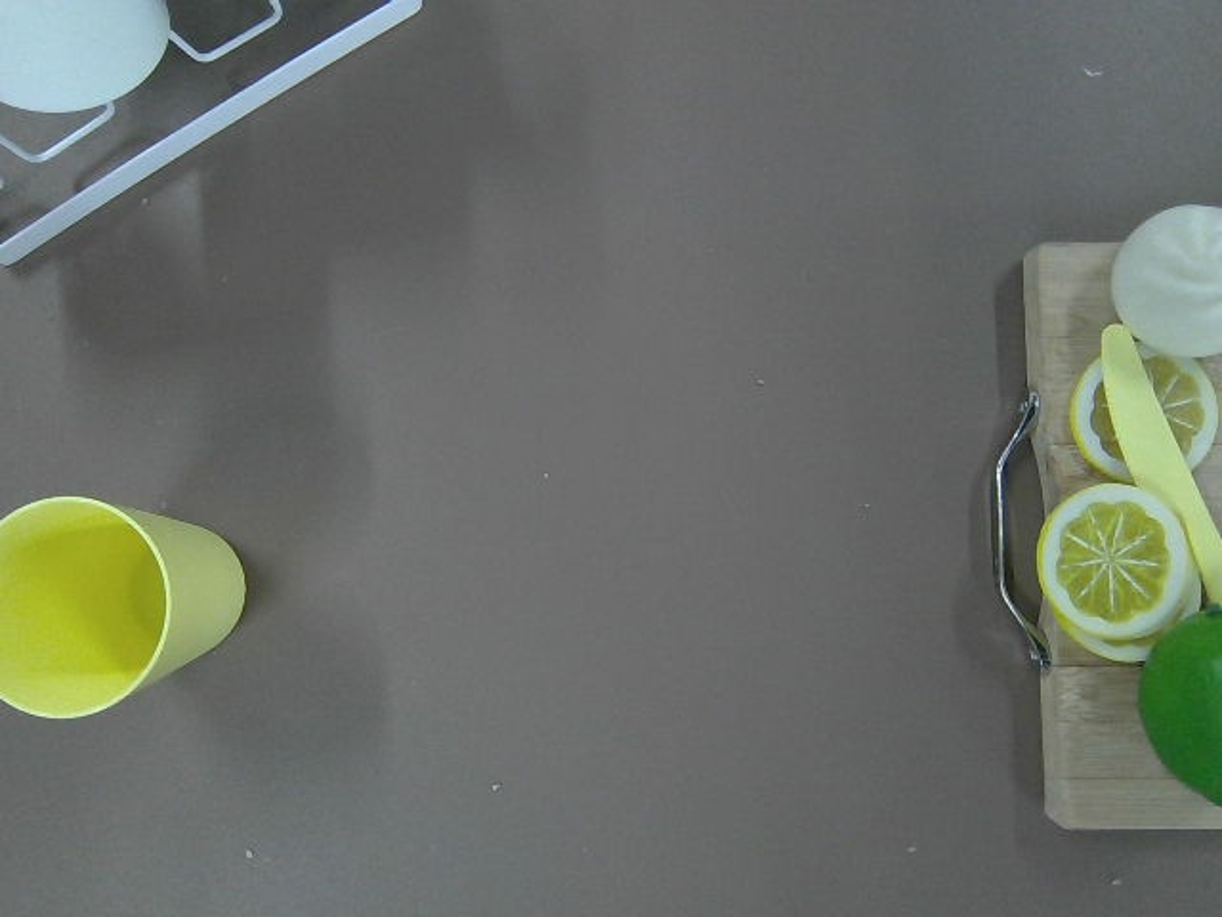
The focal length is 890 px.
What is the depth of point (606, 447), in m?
0.379
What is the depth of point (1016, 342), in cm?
37.8
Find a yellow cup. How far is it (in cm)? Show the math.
Pixel: (117, 593)
Endpoints: (122, 509), (122, 698)
Span in the image = 698 − 509 = 189 px
True span ≈ 7.6 cm
Distance = focal length × true span / span in the image = 890 × 7.6 / 189 = 35.8 cm
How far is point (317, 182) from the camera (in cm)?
39.4
